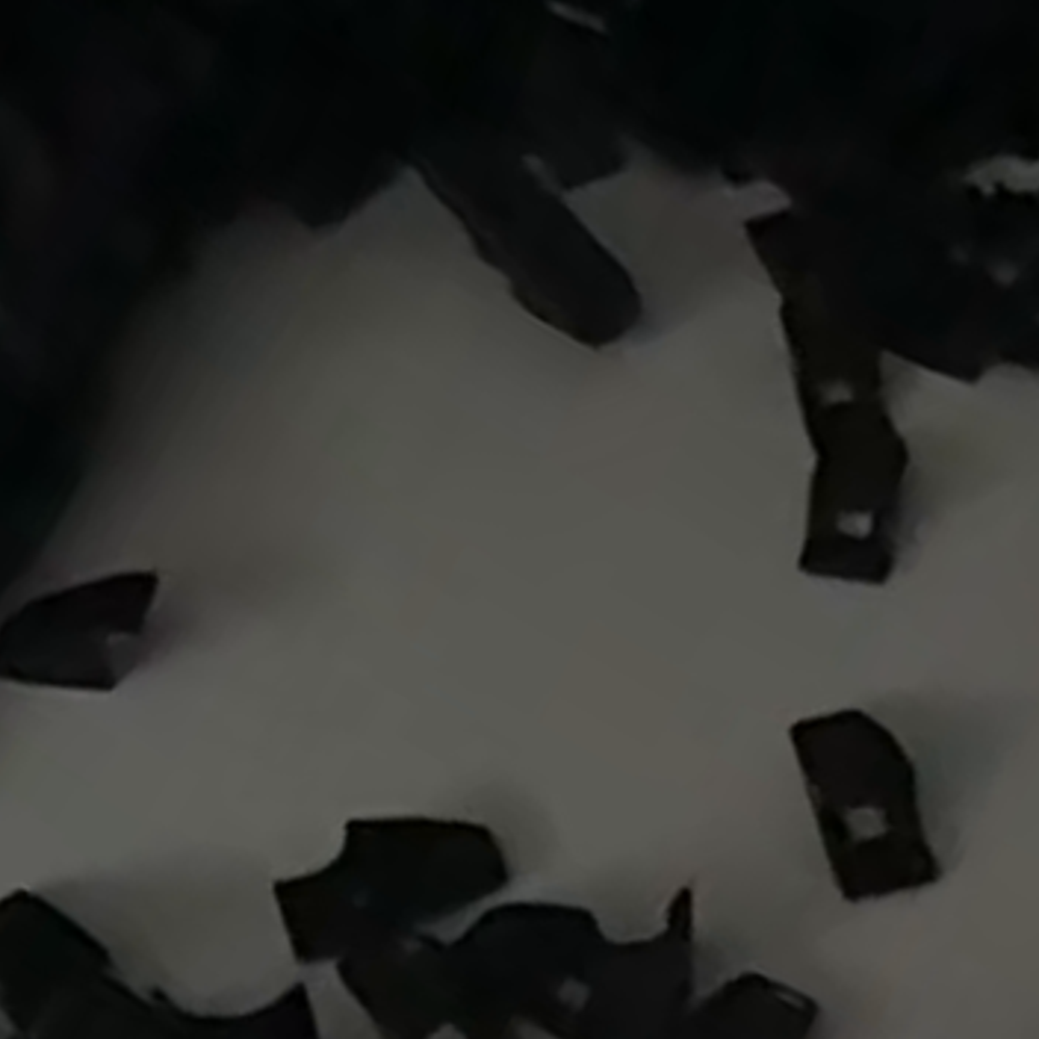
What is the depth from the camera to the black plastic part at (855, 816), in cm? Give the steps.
Edge pixels: (839, 710), (894, 892)
True size parallel to the image plane ≈ 3.6 cm
Size in pixels = √((894 − 839)² + (892 − 710)²) = 190 px
Focal length ≈ 2250 px
Distance from the camera = focal length × true size / size in pixels = 2250 × 3.6 / 190 = 42.6 cm
